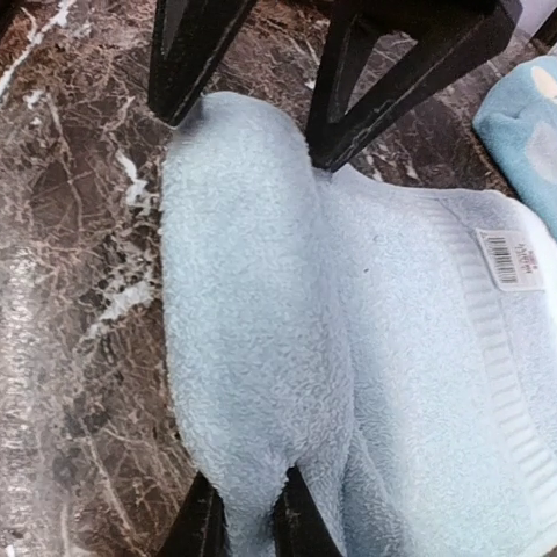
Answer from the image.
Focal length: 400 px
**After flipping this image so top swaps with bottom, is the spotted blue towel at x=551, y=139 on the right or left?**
right

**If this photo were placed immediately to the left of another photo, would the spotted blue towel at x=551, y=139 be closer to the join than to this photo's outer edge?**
yes

